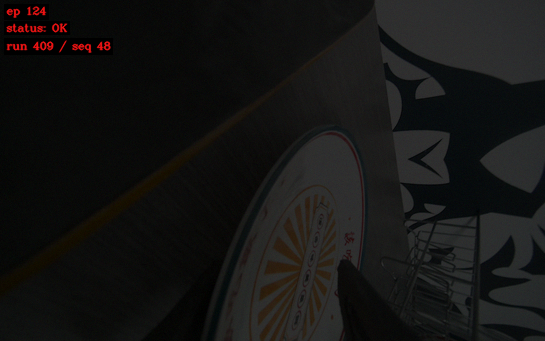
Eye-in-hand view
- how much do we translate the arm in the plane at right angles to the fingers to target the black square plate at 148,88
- 3.1 cm to the left and 8.2 cm up, roughly.
